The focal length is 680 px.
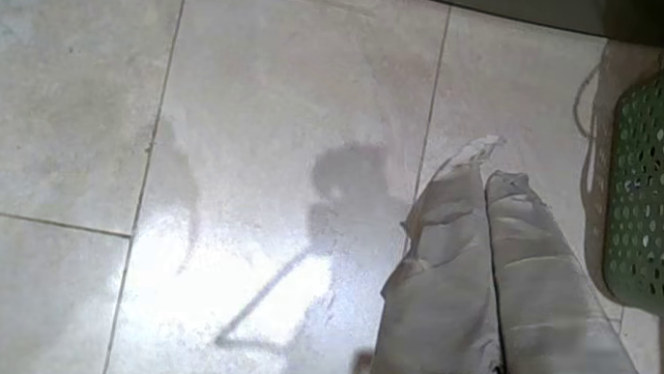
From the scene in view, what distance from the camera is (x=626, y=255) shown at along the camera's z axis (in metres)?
0.844

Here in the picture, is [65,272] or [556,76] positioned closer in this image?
[65,272]

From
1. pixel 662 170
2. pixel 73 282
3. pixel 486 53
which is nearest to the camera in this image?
pixel 662 170

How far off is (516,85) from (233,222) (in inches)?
17.16

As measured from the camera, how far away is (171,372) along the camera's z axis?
855 mm

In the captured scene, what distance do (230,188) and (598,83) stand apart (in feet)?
1.798

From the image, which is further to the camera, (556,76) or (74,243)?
(556,76)

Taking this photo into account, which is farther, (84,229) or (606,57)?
(606,57)

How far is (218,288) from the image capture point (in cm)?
87.0

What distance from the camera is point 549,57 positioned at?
0.956 metres

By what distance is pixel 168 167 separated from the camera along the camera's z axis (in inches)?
34.54

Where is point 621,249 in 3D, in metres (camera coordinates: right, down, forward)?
(0.391, 0.083, 0.866)

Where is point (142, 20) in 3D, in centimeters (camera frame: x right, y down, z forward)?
(-23.2, -20.8, 89.1)

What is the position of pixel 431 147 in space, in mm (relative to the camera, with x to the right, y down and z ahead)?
(139, -55, 921)

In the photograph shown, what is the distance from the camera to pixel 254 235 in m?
0.881

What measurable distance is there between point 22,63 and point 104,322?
12.84 inches

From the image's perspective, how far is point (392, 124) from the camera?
91.8 cm

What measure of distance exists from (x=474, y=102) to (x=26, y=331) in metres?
0.638

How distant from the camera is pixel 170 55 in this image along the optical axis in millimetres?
891

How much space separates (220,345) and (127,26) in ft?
1.359

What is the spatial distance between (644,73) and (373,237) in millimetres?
483

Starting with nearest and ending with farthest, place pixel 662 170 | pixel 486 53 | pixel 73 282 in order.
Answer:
pixel 662 170
pixel 73 282
pixel 486 53

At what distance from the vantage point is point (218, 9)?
0.904 meters
